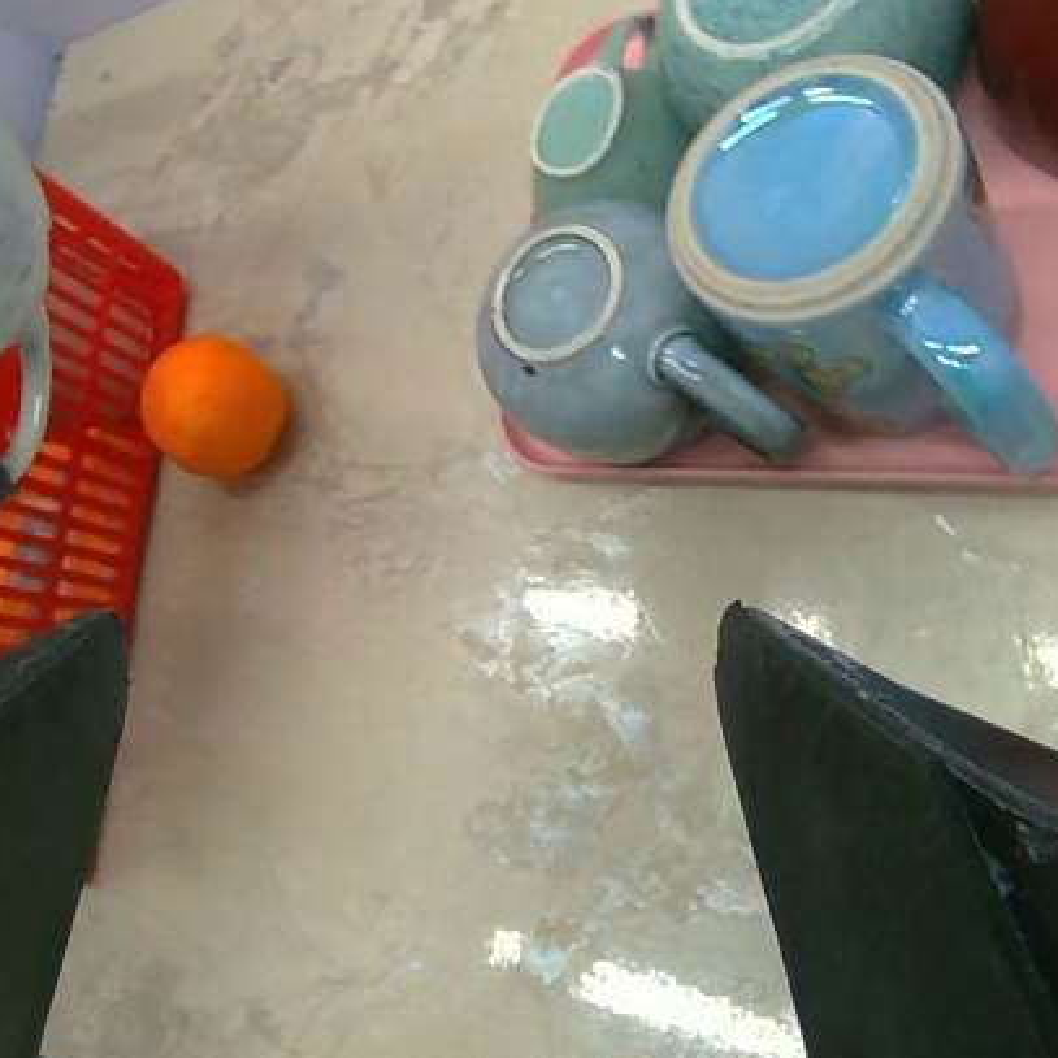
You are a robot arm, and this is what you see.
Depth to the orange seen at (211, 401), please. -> 51.5 cm.
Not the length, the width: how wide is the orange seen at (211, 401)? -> 7.3 cm.
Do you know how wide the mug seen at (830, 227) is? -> 8.0 cm.
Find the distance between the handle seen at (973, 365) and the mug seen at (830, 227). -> 5.3 cm.
